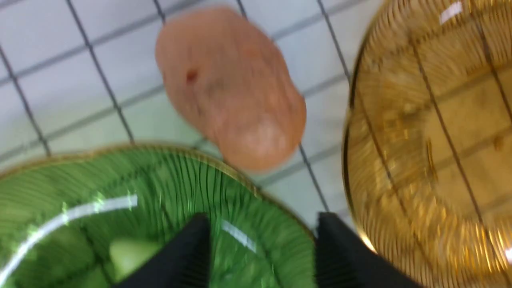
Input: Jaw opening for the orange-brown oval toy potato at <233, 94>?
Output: 6 cm.
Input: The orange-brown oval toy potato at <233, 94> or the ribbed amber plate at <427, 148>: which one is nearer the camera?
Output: The orange-brown oval toy potato.
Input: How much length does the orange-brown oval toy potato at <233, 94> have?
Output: 9 cm.
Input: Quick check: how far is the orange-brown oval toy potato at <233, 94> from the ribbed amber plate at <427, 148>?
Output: 15 cm.
